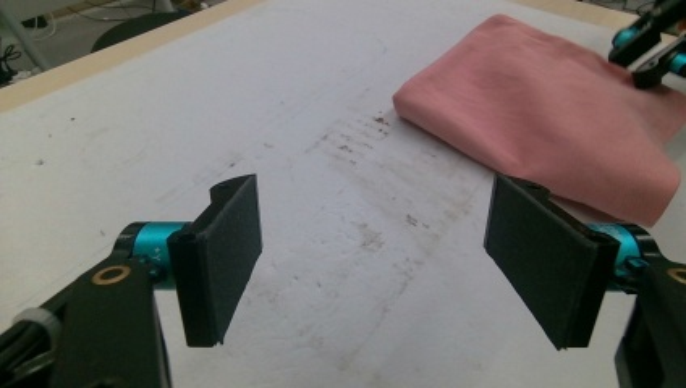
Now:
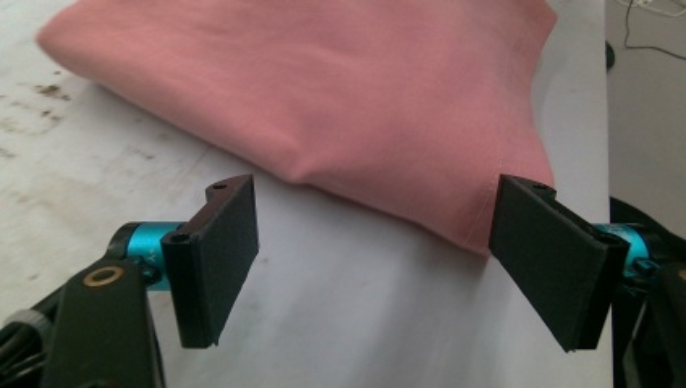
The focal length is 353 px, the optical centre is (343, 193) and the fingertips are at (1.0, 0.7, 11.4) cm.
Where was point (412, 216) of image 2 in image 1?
[586, 201]
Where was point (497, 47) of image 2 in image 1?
[641, 120]
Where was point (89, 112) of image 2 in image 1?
[400, 131]
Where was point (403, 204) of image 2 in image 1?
[582, 196]
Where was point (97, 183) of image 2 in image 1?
[412, 164]
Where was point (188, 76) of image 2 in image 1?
[462, 119]
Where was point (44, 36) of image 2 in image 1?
[396, 96]
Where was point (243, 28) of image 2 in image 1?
[486, 101]
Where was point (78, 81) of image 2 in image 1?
[392, 116]
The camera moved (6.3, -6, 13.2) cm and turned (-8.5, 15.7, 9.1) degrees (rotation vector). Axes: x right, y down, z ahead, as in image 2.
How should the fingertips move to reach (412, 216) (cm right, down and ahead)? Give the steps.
Same point in image 1: (586, 201)
Lens distortion: small
With the camera's turn undone = (586, 201) rotated by (8.5, -15.7, -9.1) degrees = (461, 124)
Disparity in y = 124 - 216 = -92 px
Pixels from centre = 124 - 193 = -69 px
Depth = (focal length * move down - pixels from centre * move ahead) / disparity = (353 * (-6) - (-69) * 13.2) / (-92) = (-2118 - (-910.8)) / (-92) = -1207.2 / (-92) = 13.1 cm
Right of the camera = (x - centre x) * depth / focal length = (412 - 343) * 13.1 / 353 = 2.6 cm
Down from the camera = (y - centre y) * depth / focal length = (216 - 193) * 13.1 / 353 = 0.9 cm
From the fingertips = (right, down, depth) - fingertips = (2.6, 0.9, 13.1) - (1.0, 0.7, 11.4) = (1.6, 0.2, 1.7) cm
Is that point where the fingertips would close? no
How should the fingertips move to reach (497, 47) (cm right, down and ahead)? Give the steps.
Same point in image 1: (641, 120)
Lens distortion: small
With the camera's turn undone = (641, 120) rotated by (8.5, -15.7, -9.1) degrees = (497, 45)
Disparity in y = 45 - 47 = -2 px, too small to triangulate
Depth ≈ 15.9 cm
Right of the camera = (x - centre x) * depth / focal length = (497 - 343) * 15.9 / 353 = 6.9 cm
Down from the camera = (y - centre y) * depth / focal length = (47 - 193) * 15.9 / 353 = -6.6 cm
From the fingertips = (right, down, depth) - fingertips = (6.9, -6.6, 15.9) - (1.0, 0.7, 11.4) = (5.9, -7.3, 4.5) cm
Is that point where the fingertips would close? no
